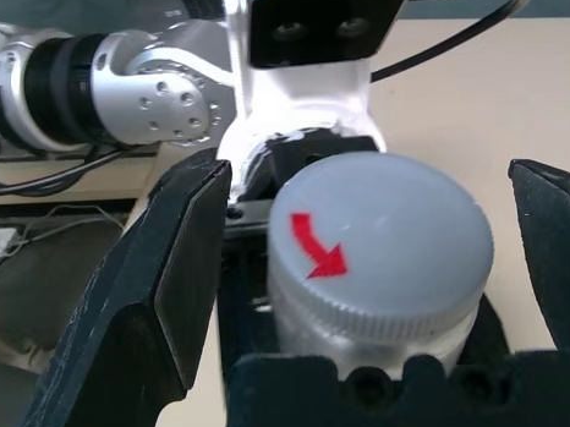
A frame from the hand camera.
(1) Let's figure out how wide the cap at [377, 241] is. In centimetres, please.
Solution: Probably around 5.0 cm.
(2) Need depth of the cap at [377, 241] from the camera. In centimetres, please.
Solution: Looks like 10.8 cm.
